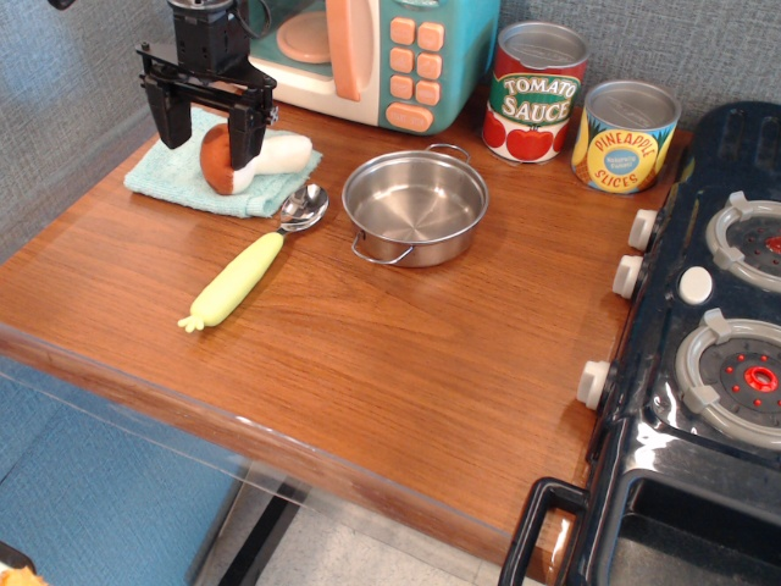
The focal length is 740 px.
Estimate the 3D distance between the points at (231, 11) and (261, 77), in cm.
4.4
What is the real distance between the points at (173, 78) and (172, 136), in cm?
4.0
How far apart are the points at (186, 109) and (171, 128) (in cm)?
2.0
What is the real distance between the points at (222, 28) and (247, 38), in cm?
3.2
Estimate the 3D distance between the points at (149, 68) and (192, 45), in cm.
5.3
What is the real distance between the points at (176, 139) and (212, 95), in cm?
5.4
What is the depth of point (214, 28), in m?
0.461
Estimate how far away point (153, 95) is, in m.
0.503
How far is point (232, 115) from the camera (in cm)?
48.5
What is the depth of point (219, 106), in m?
0.498
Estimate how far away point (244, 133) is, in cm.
49.0
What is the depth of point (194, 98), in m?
0.502
